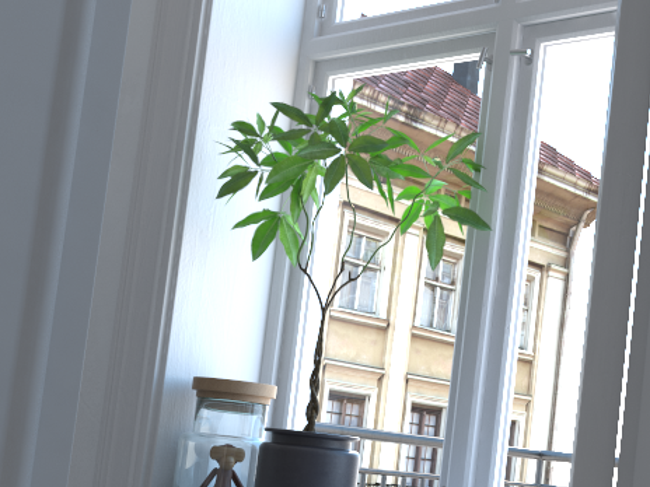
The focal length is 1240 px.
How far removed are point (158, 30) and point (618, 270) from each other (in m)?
2.25

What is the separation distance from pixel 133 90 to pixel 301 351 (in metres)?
0.79

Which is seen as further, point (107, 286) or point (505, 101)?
point (107, 286)

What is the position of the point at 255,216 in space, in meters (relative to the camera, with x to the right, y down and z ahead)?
(-0.16, -0.06, 3.06)

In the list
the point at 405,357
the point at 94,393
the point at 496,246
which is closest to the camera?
the point at 496,246

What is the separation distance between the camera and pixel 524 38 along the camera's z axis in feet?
9.29

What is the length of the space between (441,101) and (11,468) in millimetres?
2653

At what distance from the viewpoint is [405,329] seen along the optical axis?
9.68ft

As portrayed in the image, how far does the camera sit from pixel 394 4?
320cm

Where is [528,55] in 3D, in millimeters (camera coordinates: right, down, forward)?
(458, -422, 2803)

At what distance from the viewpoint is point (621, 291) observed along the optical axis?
1154 millimetres

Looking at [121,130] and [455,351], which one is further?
[121,130]

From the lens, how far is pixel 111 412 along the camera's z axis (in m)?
3.08

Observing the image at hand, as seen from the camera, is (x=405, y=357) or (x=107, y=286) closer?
(x=405, y=357)

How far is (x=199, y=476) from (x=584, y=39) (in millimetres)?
1306

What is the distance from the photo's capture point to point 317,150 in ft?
8.78

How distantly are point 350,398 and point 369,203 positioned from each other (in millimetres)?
487

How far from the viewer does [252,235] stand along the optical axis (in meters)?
3.01

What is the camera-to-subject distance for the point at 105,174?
18.0 inches

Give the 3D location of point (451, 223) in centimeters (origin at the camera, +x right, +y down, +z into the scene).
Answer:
(28, -5, 277)

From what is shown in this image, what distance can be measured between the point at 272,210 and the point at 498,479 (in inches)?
34.0

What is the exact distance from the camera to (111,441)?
120 inches

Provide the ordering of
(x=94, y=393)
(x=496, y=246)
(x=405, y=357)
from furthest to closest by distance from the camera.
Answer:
1. (x=94, y=393)
2. (x=405, y=357)
3. (x=496, y=246)
